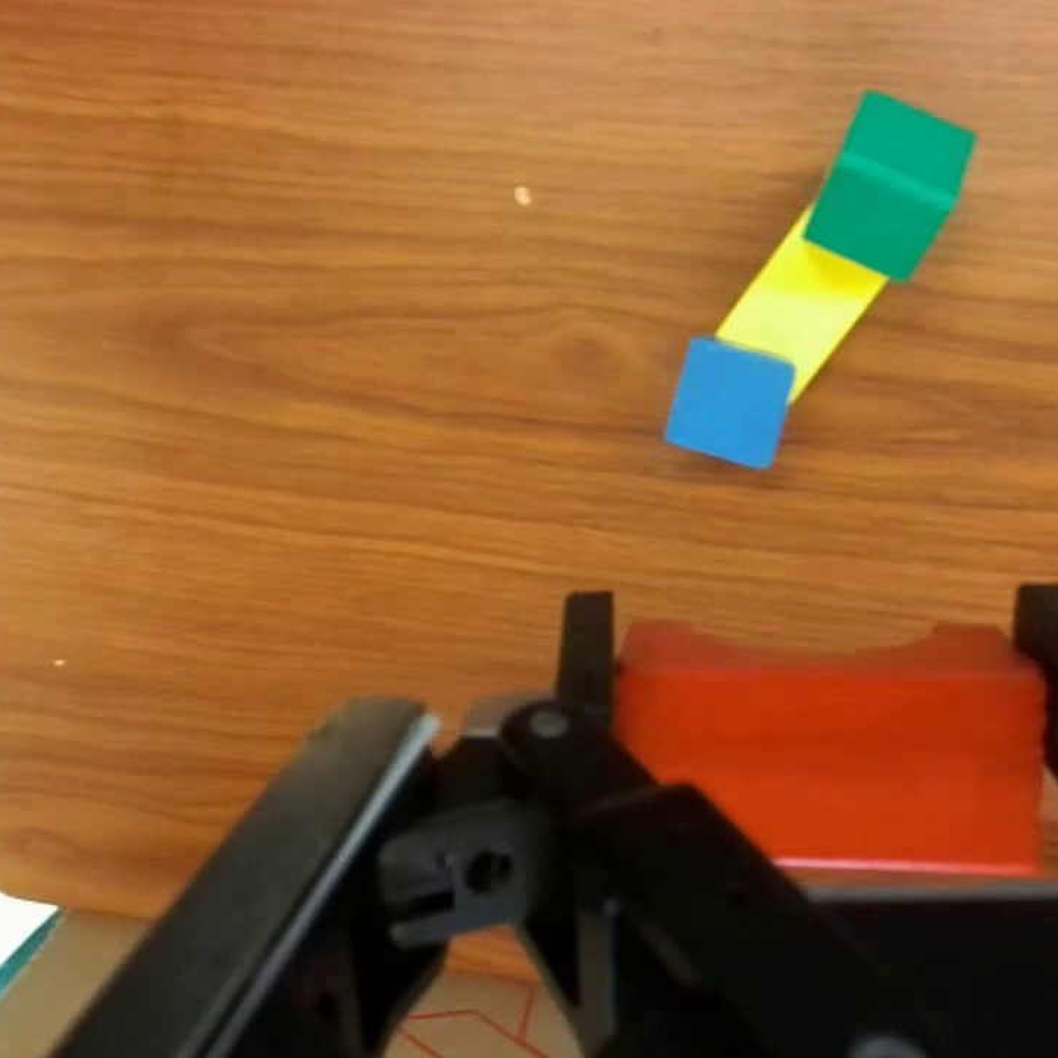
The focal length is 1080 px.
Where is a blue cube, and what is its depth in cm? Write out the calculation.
Location: (731, 400)
Endpoints: (677, 388), (785, 418)
Apparent size = √((785 − 677)² + (418 − 388)²) = 112 px
Real size ≈ 2.9 cm
Distance from the camera = focal length × real size ÷ apparent size = 1080 × 2.9 ÷ 112 = 28.0 cm
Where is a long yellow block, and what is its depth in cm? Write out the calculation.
Location: (798, 312)
Endpoints: (759, 270), (845, 337)
Apparent size = √((845 − 759)² + (337 − 270)²) = 109 px
Real size ≈ 3.1 cm
Distance from the camera = focal length × real size ÷ apparent size = 1080 × 3.1 ÷ 109 = 30.7 cm
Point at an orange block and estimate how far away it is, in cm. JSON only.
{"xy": [833, 766], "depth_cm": 15.3}
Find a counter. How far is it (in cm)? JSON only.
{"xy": [291, 443], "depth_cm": 34.8}
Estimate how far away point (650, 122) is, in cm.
31.4
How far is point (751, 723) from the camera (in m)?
0.153
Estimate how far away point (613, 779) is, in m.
0.108
